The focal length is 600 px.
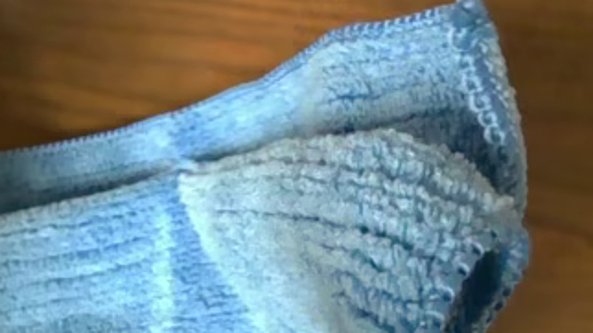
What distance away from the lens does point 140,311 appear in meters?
0.205

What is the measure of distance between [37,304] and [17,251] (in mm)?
20

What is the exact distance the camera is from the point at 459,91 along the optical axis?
168mm

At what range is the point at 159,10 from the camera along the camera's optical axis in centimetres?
24.5

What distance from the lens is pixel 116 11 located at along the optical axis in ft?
0.817

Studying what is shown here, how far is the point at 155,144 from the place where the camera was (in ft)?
0.727

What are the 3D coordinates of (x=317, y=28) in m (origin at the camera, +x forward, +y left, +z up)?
(0.227, -0.009, 0.051)

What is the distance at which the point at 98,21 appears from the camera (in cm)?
25.0

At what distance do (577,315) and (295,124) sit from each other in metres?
0.112

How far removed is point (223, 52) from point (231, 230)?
7.7 cm

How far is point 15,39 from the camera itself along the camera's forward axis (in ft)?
0.843

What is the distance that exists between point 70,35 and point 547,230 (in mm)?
194

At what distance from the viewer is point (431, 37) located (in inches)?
6.91

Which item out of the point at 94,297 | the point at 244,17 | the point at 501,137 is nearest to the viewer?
the point at 501,137

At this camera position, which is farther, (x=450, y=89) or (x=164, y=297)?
(x=164, y=297)

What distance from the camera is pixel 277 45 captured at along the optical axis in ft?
0.752

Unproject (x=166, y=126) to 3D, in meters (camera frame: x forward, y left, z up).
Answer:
(0.223, 0.044, 0.014)

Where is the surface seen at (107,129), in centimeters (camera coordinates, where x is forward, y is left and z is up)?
(23.8, 6.8, 1.3)

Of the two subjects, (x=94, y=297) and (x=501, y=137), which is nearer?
(x=501, y=137)

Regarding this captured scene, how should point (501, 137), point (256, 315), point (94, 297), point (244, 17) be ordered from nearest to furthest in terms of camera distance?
point (501, 137) → point (256, 315) → point (94, 297) → point (244, 17)

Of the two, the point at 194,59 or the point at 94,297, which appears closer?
the point at 94,297

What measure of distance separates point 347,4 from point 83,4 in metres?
0.104
